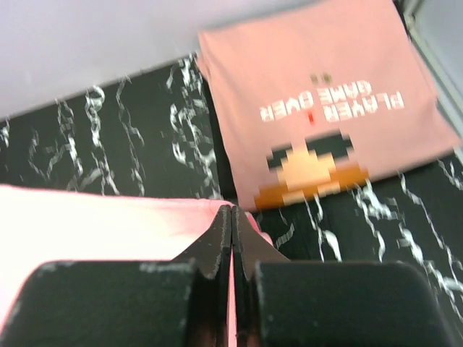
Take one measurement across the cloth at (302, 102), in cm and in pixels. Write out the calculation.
Physical size ≈ 22.0 cm
Edges: (220, 127), (424, 66)
Size in pixels = √((424 - 220)² + (127 - 66)²) = 213 px
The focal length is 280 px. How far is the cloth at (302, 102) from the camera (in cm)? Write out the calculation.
Distance = focal length · physical size / size in pixels = 280 · 22.0 / 213 = 28.9 cm
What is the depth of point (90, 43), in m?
0.323
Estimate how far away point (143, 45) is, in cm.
34.5
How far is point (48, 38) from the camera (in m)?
0.305
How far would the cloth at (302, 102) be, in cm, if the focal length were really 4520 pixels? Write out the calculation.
Distance = focal length · physical size / size in pixels = 4520 · 22.0 / 213 = 466.9 cm
